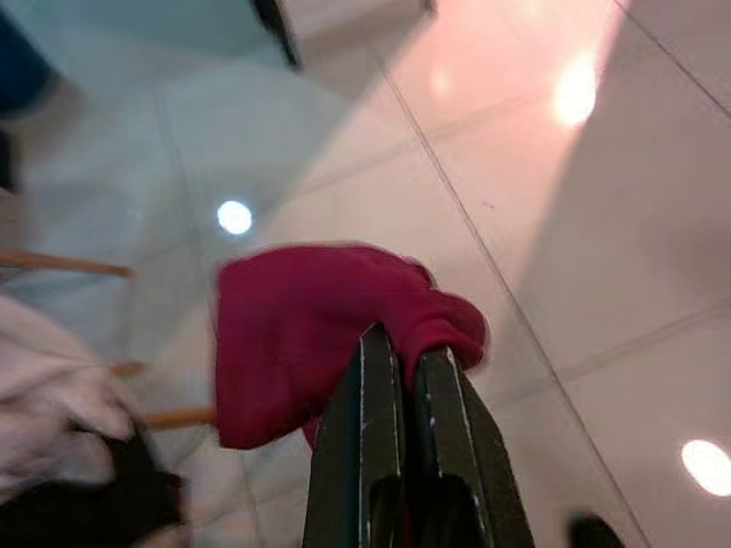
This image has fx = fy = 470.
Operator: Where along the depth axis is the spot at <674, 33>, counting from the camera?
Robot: Roughly 980 millimetres
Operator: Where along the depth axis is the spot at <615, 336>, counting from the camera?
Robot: Roughly 808 millimetres
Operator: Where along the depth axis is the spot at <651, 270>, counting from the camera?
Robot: Roughly 835 millimetres
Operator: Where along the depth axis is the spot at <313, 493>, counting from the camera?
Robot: Roughly 67 millimetres
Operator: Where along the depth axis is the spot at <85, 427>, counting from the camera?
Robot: Roughly 346 millimetres
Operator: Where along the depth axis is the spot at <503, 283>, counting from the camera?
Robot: Roughly 859 millimetres
